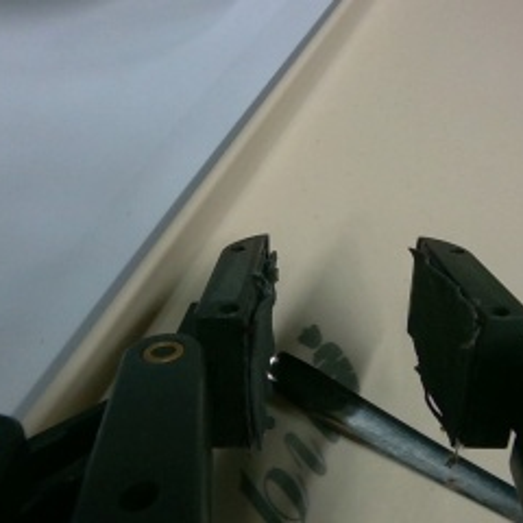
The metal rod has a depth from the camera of 0.110 metres.
